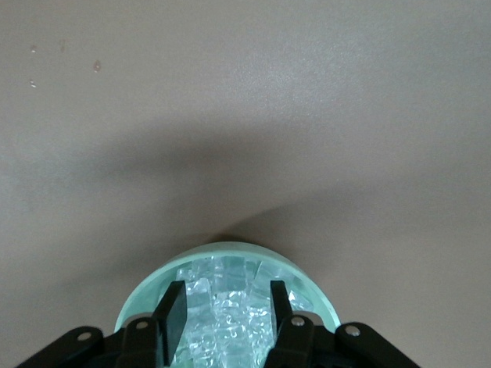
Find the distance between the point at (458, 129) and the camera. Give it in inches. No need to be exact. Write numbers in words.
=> eight inches
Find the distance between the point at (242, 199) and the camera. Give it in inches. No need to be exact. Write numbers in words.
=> eight inches
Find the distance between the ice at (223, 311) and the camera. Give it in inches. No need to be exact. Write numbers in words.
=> eight inches
